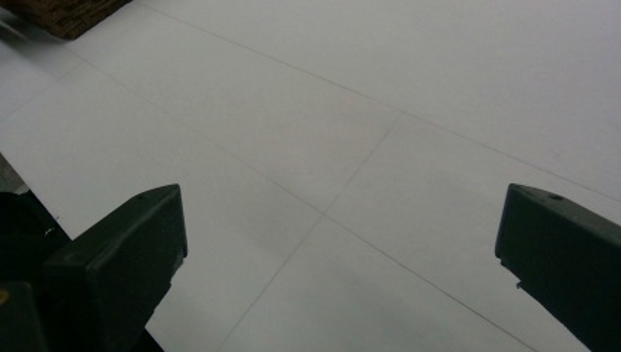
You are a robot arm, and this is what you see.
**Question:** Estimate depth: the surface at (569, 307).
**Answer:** 0.069 meters.

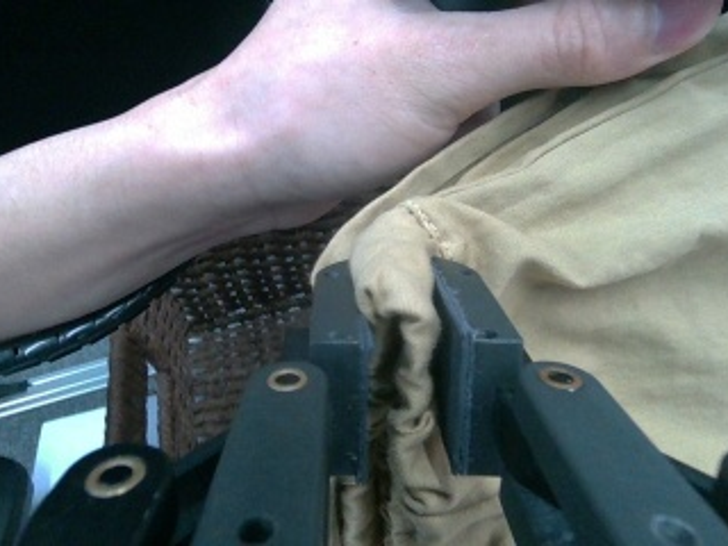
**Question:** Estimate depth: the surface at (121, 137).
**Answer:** 0.152 meters.

